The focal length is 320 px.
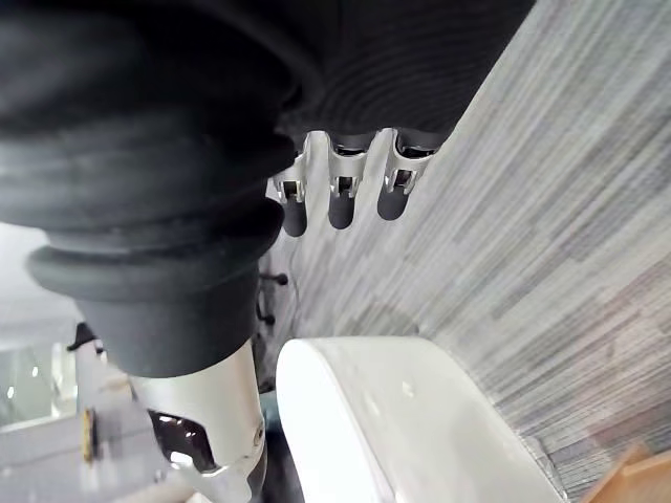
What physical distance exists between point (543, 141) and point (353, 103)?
69.3cm

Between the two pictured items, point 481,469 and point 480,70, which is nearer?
point 480,70

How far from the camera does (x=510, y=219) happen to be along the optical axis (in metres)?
0.665

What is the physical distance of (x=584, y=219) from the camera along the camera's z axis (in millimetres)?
557

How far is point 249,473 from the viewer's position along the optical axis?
0.079 metres

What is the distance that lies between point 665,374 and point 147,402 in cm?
73.0

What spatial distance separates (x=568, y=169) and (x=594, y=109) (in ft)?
0.325

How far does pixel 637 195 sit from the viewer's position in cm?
49.2

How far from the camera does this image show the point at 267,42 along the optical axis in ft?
0.138

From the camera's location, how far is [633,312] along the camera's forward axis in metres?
0.516

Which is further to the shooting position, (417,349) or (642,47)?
(417,349)

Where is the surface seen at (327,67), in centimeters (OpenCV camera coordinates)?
(0.0, -3.3, 5.3)

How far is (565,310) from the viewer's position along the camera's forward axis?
0.603 m

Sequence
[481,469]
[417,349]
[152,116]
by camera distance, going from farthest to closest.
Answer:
[417,349] > [481,469] > [152,116]

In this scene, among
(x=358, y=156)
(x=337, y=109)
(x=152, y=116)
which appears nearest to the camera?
(x=152, y=116)

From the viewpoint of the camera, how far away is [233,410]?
0.067m

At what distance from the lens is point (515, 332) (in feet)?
2.260

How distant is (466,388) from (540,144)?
0.548 meters

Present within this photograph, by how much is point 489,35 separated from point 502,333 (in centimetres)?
77.8

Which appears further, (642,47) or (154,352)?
(642,47)

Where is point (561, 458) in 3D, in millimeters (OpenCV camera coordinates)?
(485, 400, 645)

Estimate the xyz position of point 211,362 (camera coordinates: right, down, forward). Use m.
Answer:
(-0.022, 0.019, 0.061)

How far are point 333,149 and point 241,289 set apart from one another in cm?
9.3
